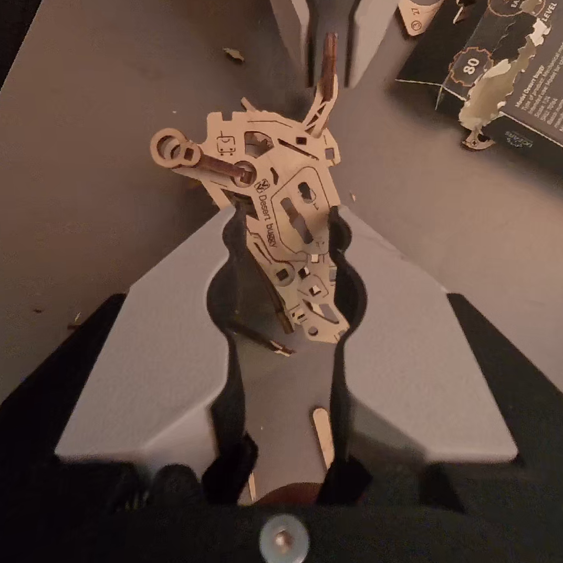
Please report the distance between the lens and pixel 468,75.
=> Looks like 172 mm.
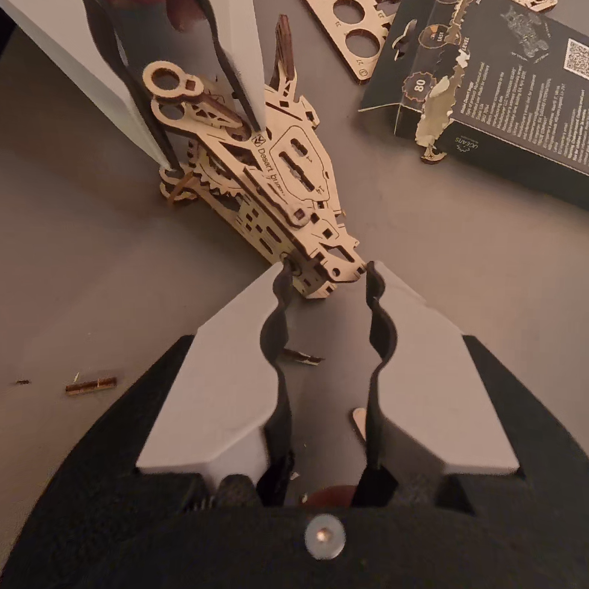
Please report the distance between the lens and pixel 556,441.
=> Looks like 62 mm.
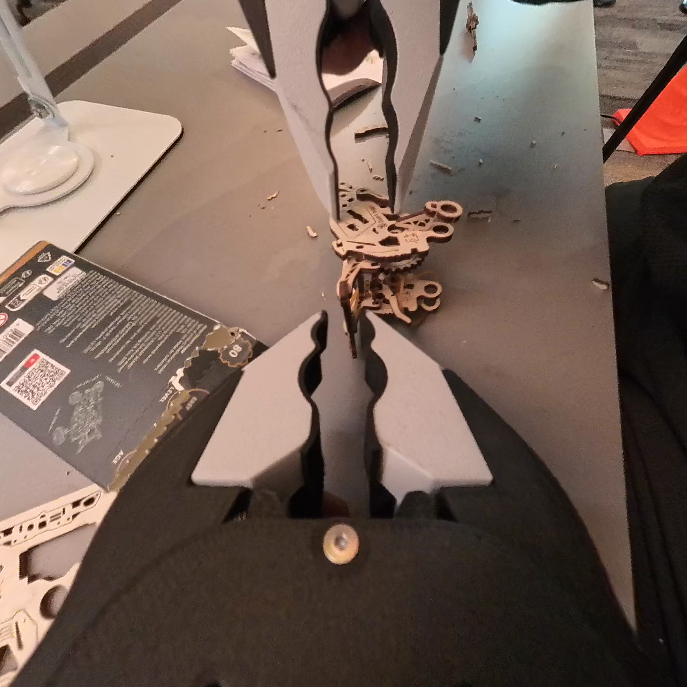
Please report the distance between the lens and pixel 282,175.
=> Looks like 259 mm.
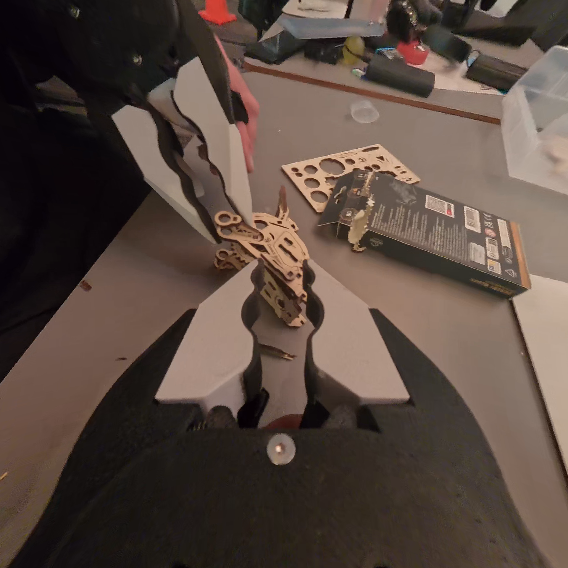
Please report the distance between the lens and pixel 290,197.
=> Looks like 282 mm.
